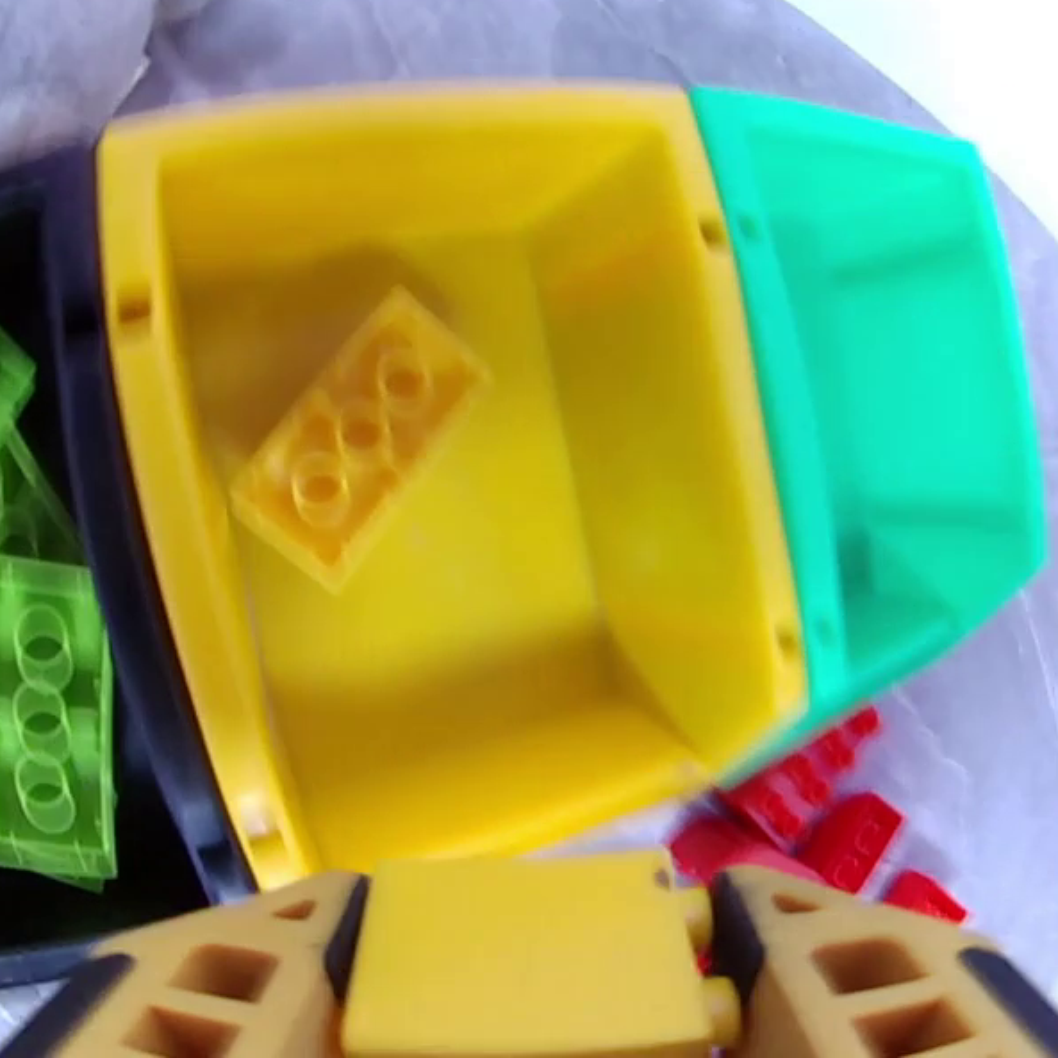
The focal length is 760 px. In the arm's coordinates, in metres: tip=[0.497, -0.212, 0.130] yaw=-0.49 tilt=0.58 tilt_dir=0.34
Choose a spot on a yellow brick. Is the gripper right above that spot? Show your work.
Yellow brick: at (516, 973)
Going straight down, the gripper lands at: (375, 686)
Error right in the picture: about -0.016 m (as if seen from straight overhead; perspective puts the point's pixel right of the landing spot)
Error up in the picture: about 0.006 m (as if seen from straight overhead; perspective puts the point's pixel below the landing spot)
Picture right, in the arm's axes = (cos(yaw), sin(yaw)) = (cos(-0.49), sin(-0.49)) = (0.882, -0.471)
Picture up, in the arm's axes = (-sin(yaw), cos(yaw)) = (0.471, 0.882)
Move = error right * picture right + error up * picture up = -0.016 * (0.882, -0.471) + 0.006 * (0.471, 0.882) = (-0.011, 0.013) m
Target = tip + move = (0.497, -0.212) + (-0.011, 0.013) = (0.486, -0.199) m
Length of the move = sqrt((-0.011)^2 + 0.013^2) = 0.017 m
Lined up (within 0.02 m)? 0.017 < 0.02, so yes
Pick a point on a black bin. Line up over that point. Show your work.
Black bin: at (125, 562)
Going straight down, the gripper lands at: (375, 686)
Error right in the picture: about -0.057 m
Error up in the picture: about 0.042 m
Picture right, in the arm's axes = (cos(yaw), sin(yaw)) = (cos(-0.49), sin(-0.49)) = (0.882, -0.471)
Picture up, in the arm's axes = (-sin(yaw), cos(yaw)) = (0.471, 0.882)
Move = error right * picture right + error up * picture up = -0.057 * (0.882, -0.471) + 0.042 * (0.471, 0.882) = (-0.030, 0.064) m
Target = tip + move = (0.497, -0.212) + (-0.030, 0.064) = (0.467, -0.148) m
Length of the move = sqrt((-0.030)^2 + 0.064^2) = 0.071 m
Lined up before moving (within 0.02 m)? 0.071 >= 0.02, so no
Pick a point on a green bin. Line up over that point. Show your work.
Green bin: at (892, 402)
Going straight down, the gripper lands at: (375, 686)
Error right in the picture: about 0.175 m
Error up in the picture: about 0.086 m
Picture right, in the arm's axes = (cos(yaw), sin(yaw)) = (cos(-0.49), sin(-0.49)) = (0.882, -0.471)
Picture up, in the arm's axes = (-sin(yaw), cos(yaw)) = (0.471, 0.882)
Move = error right * picture right + error up * picture up = 0.175 * (0.882, -0.471) + 0.086 * (0.471, 0.882) = (0.195, -0.007) m
Target = tip + move = (0.497, -0.212) + (0.195, -0.007) = (0.692, -0.219) m
Length of the move = sqrt(0.195^2 + (-0.007)^2) = 0.195 m
Lined up before moving (within 0.02 m)? 0.195 >= 0.02, so no
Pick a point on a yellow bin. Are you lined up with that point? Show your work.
Yellow bin: at (641, 507)
Going straight down, the gripper lands at: (375, 686)
Error right in the picture: about 0.060 m
Error up in the picture: about 0.048 m
Picture right, in the arm's axes = (cos(yaw), sin(yaw)) = (cos(-0.49), sin(-0.49)) = (0.882, -0.471)
Picture up, in the arm's axes = (-sin(yaw), cos(yaw)) = (0.471, 0.882)
Move = error right * picture right + error up * picture up = 0.060 * (0.882, -0.471) + 0.048 * (0.471, 0.882) = (0.076, 0.014) m
Target = tip + move = (0.497, -0.212) + (0.076, 0.014) = (0.573, -0.198) m
Length of the move = sqrt(0.076^2 + 0.014^2) = 0.077 m
Lined up (within 0.02 m)? 0.077 >= 0.02, so no
